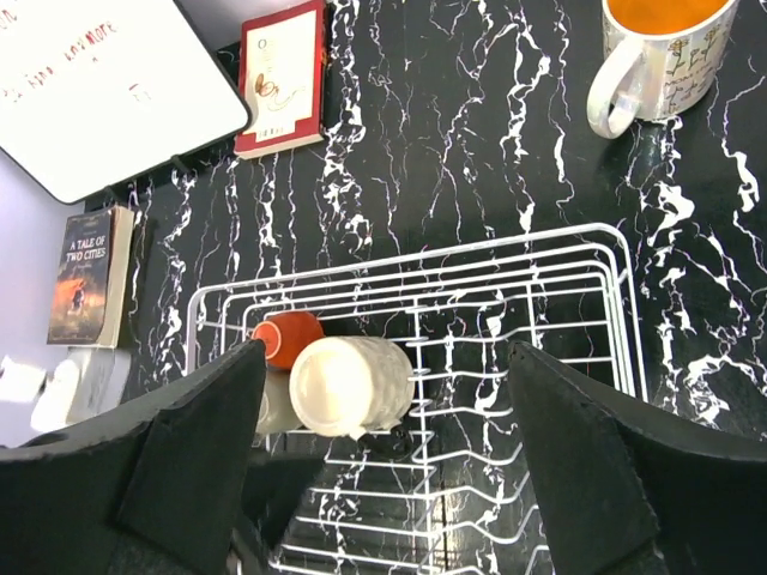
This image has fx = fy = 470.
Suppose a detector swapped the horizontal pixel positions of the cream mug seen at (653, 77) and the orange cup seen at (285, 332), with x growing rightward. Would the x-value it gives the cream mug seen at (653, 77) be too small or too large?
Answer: Too small.
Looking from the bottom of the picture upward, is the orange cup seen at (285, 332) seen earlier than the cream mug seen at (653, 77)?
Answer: Yes.
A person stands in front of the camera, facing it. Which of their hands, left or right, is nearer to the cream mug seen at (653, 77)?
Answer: Left.
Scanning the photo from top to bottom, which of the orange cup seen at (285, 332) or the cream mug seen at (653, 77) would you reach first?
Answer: The cream mug.
